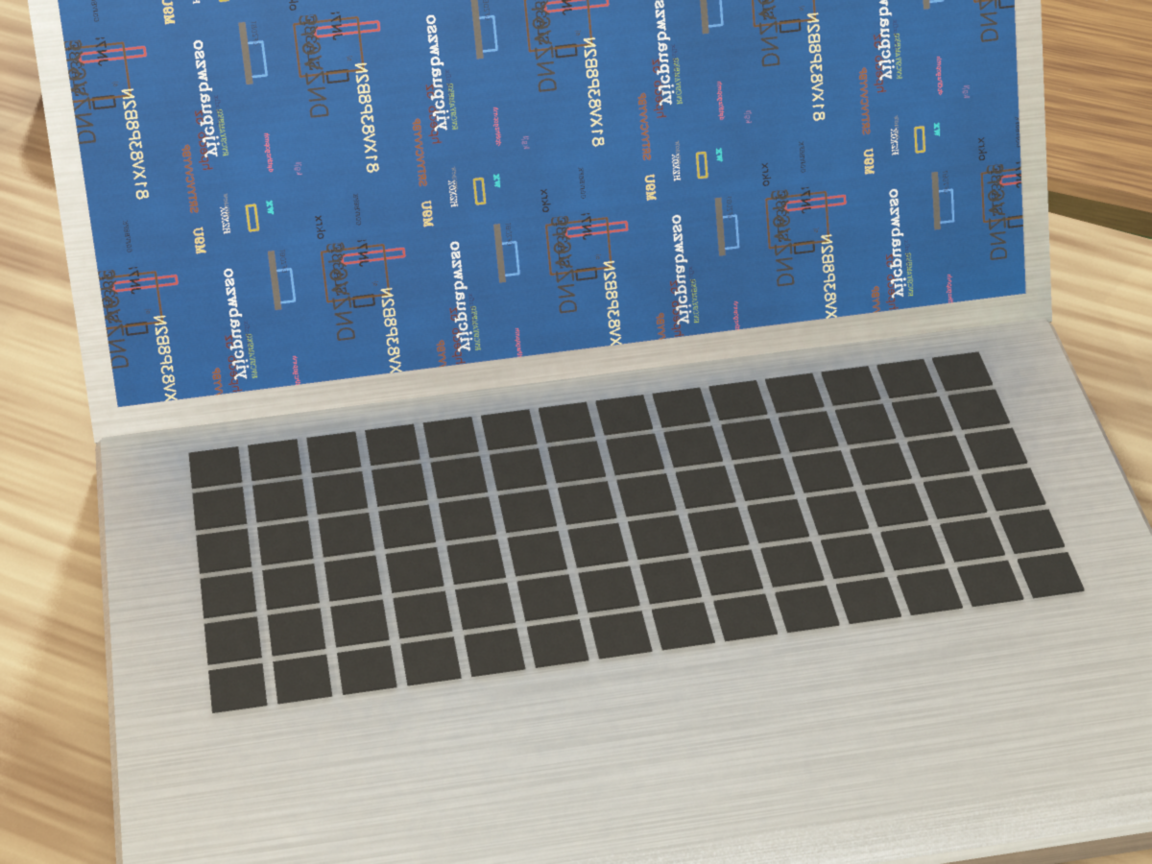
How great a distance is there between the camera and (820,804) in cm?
70.4

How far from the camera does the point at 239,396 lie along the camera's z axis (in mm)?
821

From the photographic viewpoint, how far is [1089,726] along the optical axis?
72.3 centimetres

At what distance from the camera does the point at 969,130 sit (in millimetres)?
833

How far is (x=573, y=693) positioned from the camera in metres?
0.73

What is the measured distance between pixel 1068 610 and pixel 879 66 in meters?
0.19

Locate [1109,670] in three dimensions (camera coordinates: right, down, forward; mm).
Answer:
(156, 70, 739)

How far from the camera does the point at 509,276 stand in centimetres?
82.3

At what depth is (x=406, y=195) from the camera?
0.81 metres

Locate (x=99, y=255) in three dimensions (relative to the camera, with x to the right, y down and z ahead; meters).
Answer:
(-0.152, -0.056, 0.802)

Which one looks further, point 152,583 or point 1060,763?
point 152,583

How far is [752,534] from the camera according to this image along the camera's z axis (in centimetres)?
78.2

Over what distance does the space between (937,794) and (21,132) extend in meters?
0.46

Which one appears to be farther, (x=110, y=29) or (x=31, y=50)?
(x=31, y=50)

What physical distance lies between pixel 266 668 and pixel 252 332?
0.12m

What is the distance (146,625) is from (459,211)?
0.553ft

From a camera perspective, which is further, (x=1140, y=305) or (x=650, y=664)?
(x=1140, y=305)
